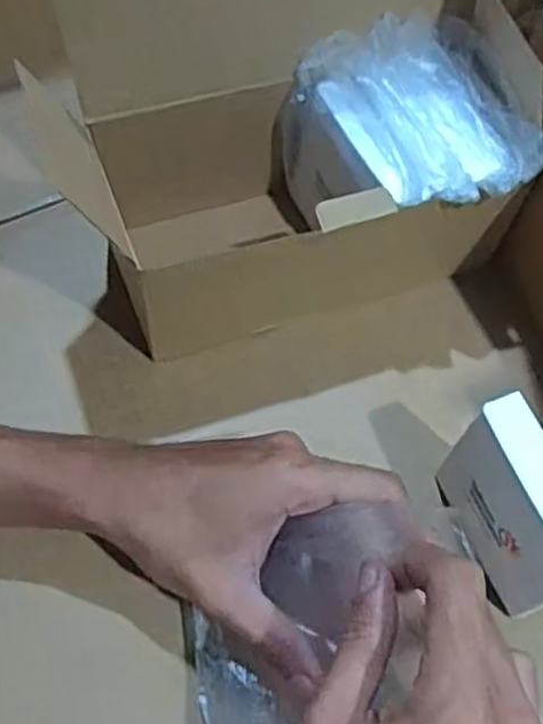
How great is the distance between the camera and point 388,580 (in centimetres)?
28.5

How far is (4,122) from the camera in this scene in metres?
0.480

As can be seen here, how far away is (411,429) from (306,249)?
0.121 meters

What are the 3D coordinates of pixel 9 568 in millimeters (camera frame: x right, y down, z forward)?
(-127, 100, 377)

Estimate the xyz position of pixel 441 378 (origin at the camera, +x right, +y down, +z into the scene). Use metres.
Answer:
(0.097, 0.010, 0.437)

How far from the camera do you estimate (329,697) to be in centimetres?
26.7

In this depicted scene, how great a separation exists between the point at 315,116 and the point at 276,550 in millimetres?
224

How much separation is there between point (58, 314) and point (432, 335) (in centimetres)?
21.5

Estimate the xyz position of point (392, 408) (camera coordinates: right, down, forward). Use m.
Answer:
(0.068, 0.026, 0.428)

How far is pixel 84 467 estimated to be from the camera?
0.342 m

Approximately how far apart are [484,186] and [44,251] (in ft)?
0.821

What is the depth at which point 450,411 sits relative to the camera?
43.0 cm

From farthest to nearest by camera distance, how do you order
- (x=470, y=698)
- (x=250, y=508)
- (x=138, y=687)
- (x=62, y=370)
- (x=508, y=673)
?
(x=62, y=370) → (x=138, y=687) → (x=250, y=508) → (x=508, y=673) → (x=470, y=698)

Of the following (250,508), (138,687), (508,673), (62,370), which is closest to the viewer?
(508,673)

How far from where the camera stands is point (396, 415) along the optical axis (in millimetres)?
428

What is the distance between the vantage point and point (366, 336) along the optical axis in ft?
1.454

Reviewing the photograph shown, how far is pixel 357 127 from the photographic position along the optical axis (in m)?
0.390

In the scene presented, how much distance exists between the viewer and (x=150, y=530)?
0.331 meters

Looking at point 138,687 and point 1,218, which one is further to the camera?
point 1,218

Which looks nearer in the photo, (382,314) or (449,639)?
(449,639)

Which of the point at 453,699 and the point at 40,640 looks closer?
the point at 453,699

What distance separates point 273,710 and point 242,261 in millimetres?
206

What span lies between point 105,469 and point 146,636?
9.1 cm
